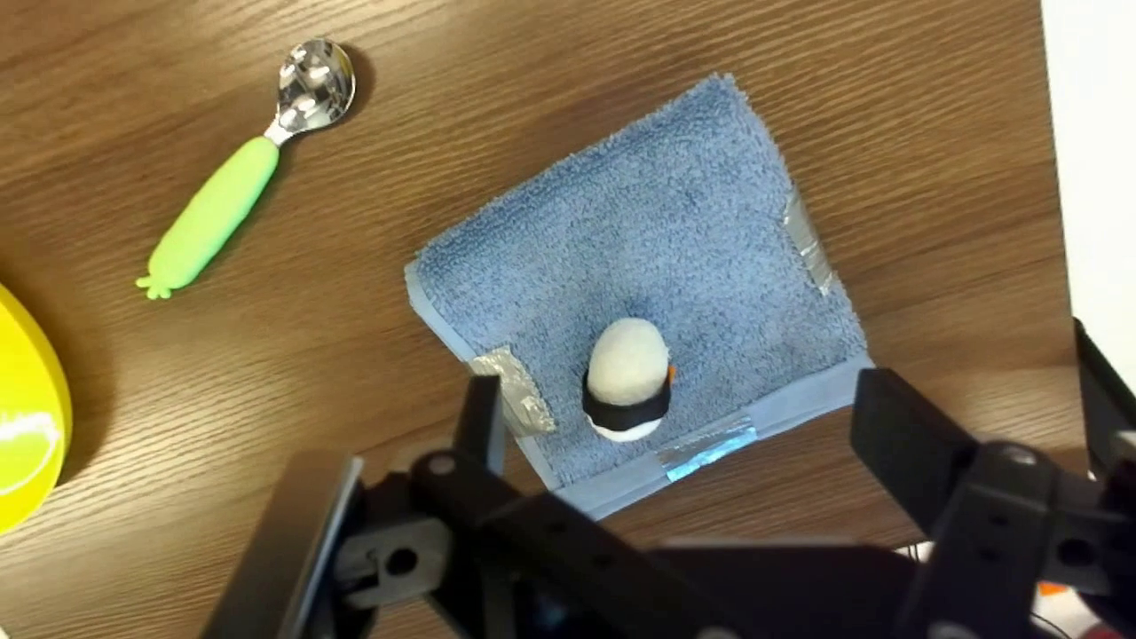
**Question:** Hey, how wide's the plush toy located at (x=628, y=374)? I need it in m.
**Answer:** 0.04m

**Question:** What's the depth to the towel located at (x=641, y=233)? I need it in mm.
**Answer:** 281mm

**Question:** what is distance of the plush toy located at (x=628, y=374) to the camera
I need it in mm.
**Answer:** 282mm

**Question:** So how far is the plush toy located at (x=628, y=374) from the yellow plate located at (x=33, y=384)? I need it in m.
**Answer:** 0.30m

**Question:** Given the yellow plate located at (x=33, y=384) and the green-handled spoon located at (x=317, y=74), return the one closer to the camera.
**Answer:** the green-handled spoon

